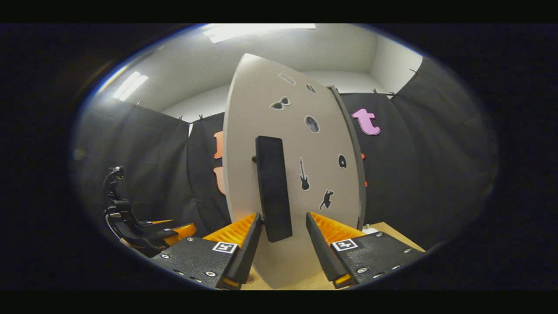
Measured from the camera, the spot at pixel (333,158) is 25.4 cm away.
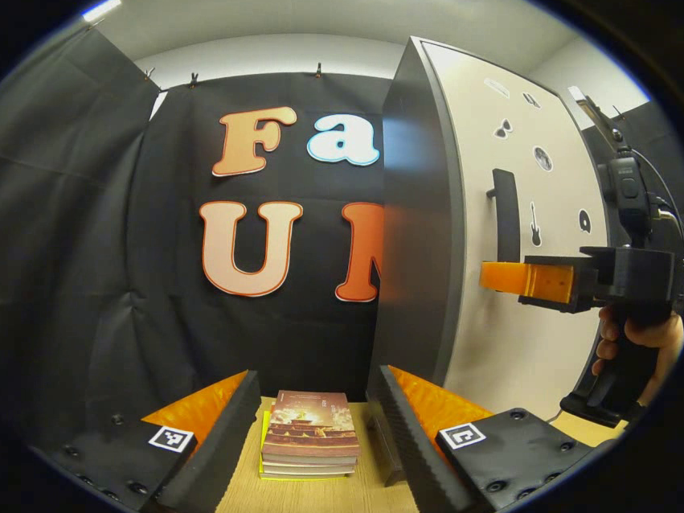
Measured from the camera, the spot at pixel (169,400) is 61.5 cm away.
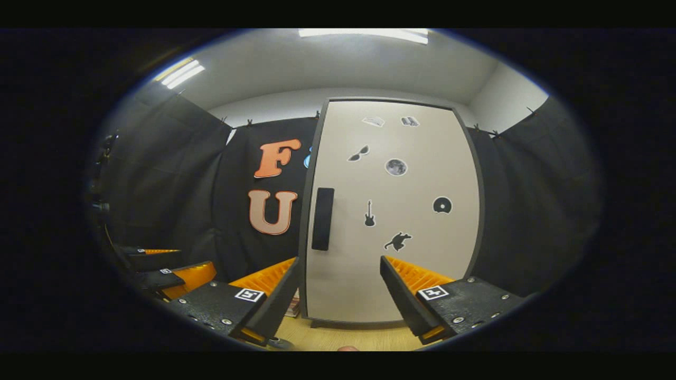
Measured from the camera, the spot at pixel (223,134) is 100.9 cm away.
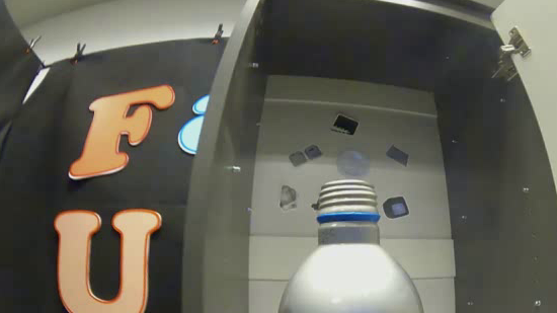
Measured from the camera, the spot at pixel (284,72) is 66.1 cm away.
